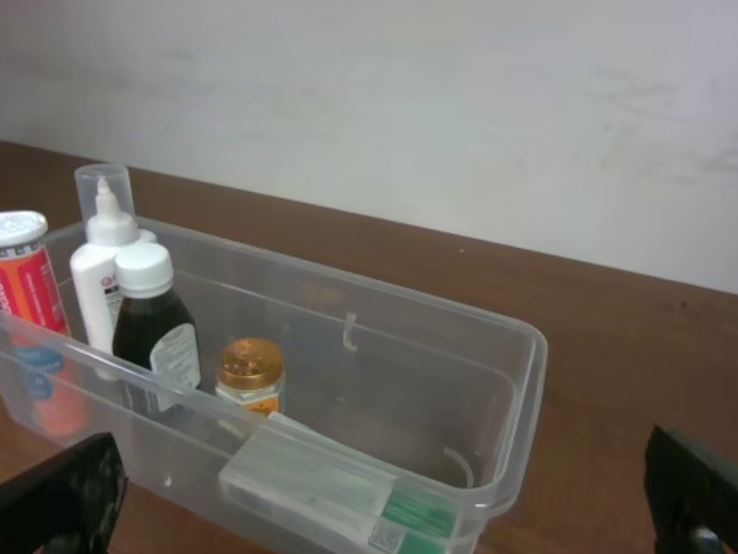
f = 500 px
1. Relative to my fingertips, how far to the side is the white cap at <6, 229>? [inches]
7.2 to the left
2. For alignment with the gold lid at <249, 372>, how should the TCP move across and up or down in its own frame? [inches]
2.9 to the left and 4.4 down
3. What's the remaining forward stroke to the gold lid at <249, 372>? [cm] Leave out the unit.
18.6
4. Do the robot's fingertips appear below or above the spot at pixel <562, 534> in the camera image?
above
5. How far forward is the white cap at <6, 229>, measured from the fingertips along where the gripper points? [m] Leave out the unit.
0.165
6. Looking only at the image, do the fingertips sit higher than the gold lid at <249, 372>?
no
